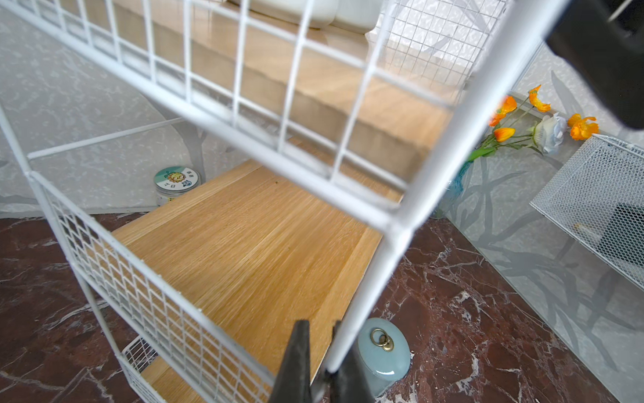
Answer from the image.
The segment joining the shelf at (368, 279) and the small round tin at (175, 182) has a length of 52.4 centimeters.
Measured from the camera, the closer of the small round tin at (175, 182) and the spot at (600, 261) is the small round tin at (175, 182).
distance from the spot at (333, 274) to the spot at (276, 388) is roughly 16.7 centimeters
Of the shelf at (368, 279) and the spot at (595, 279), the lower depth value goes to the shelf at (368, 279).
